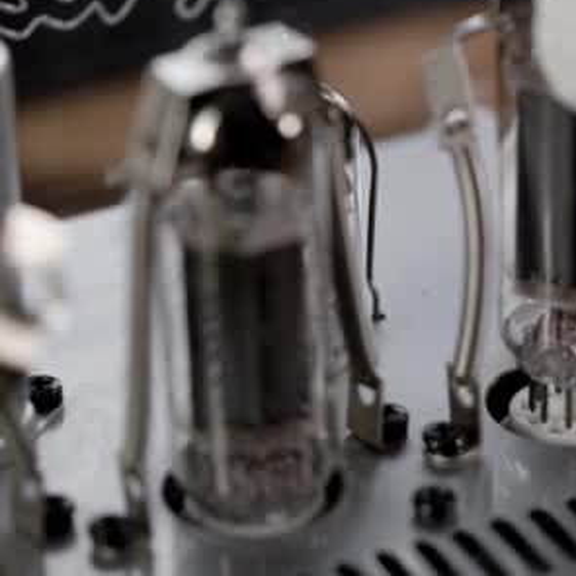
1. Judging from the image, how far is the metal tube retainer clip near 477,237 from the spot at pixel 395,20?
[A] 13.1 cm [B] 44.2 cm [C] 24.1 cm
C
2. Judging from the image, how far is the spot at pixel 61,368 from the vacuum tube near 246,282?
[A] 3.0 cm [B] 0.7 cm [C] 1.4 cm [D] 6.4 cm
D
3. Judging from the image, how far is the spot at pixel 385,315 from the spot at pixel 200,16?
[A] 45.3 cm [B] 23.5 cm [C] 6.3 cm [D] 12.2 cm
D
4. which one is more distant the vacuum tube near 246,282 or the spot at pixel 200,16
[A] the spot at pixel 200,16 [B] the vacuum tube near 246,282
A
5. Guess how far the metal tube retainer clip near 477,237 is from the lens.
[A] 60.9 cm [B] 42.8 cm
B
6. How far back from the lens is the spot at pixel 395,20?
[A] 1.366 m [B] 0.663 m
B
